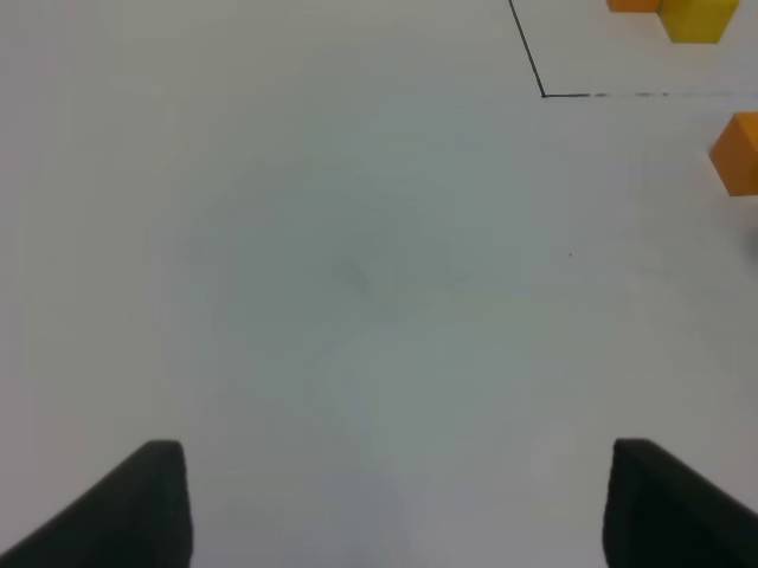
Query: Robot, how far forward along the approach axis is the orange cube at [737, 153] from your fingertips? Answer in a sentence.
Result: The orange cube at [737, 153] lies ahead of the gripper tips, along the gripper axis, by 36.0 cm.
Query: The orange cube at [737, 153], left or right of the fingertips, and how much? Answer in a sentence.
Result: The arm's lateral step to align the jaws with the orange cube at [737, 153] is 22.5 cm to the right.
